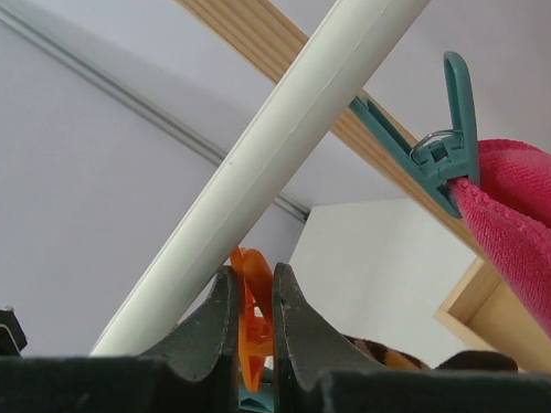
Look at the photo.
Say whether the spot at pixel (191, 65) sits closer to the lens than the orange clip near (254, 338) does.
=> No.
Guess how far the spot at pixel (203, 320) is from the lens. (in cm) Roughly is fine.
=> The depth is 9 cm.
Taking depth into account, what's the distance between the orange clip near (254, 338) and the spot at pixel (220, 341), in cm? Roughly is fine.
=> About 5 cm, straight-line.
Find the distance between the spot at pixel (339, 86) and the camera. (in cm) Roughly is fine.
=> The spot at pixel (339, 86) sits about 12 cm away.
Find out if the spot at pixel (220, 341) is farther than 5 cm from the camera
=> Yes.
